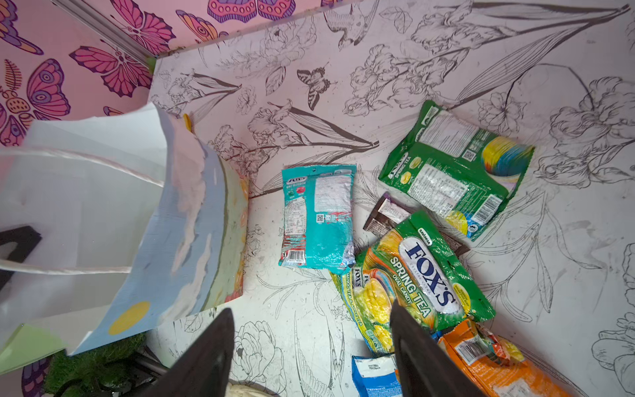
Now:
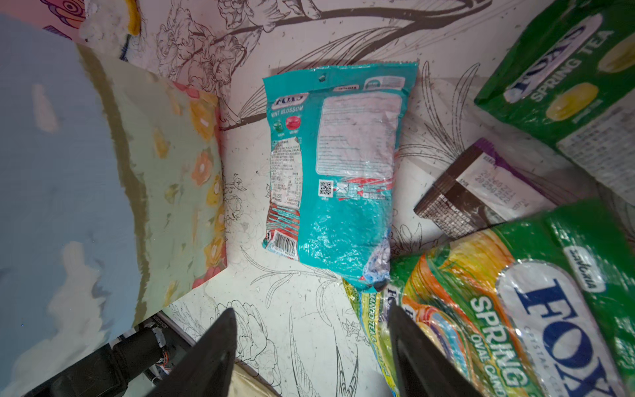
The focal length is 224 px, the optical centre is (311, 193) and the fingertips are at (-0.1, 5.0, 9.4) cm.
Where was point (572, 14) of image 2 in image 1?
[402, 151]
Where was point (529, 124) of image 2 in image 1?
[397, 185]
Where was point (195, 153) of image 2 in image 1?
[242, 207]
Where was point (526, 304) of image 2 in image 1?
[409, 255]
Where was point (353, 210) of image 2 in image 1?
[334, 227]
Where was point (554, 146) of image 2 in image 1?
[407, 193]
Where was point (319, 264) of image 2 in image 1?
[318, 262]
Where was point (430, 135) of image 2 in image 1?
[365, 193]
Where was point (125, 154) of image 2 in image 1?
[226, 200]
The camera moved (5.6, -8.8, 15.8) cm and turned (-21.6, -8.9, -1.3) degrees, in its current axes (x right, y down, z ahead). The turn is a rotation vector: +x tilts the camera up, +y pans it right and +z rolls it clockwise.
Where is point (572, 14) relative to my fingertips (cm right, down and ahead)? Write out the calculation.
Match in image 1: (402, 151)
Lens distortion: small
With the camera's turn undone = (402, 151) rotated by (21.6, 8.9, 1.3) degrees = (469, 46)
Shift in x = 469 − 572 = -103 px
Pixels from centre = 469 − 311 = 158 px
Depth = (focal length × move right − pixels from centre × move ahead) ÷ shift = (224 × 5.6 − 158 × 15.8) ÷ (-103) = (1254.4 − 2496.4) ÷ (-103) = -1242 ÷ (-103) = 12.1 cm
Right of the camera ≈ 14.1 cm
Down from the camera ≈ -9.0 cm
Offset = (right, down, depth) − fingertips = (14.1, -9.0, 12.1) − (-0.1, 5.0, 9.4) = (14.2, -14.0, 2.7) cm
If I closed now, would that point be between the fingertips? no
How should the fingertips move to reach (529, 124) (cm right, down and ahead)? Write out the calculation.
Match in image 1: (397, 185)
Lens distortion: small
With the camera's turn undone = (397, 185) rotated by (21.6, 8.9, 1.3) degrees = (452, 93)
Shift in x = 452 − 529 = -77 px
Pixels from centre = 452 − 311 = 141 px
Depth = (focal length × move right − pixels from centre × move ahead) ÷ shift = (224 × 5.6 − 141 × 15.8) ÷ (-77) = (1254.4 − 2227.8) ÷ (-77) = -973.4 ÷ (-77) = 12.6 cm
Right of the camera ≈ 12.3 cm
Down from the camera ≈ -3.6 cm
Offset = (right, down, depth) − fingertips = (12.3, -3.6, 12.6) − (-0.1, 5.0, 9.4) = (12.4, -8.6, 3.2) cm
If I closed now, would that point be between the fingertips? no
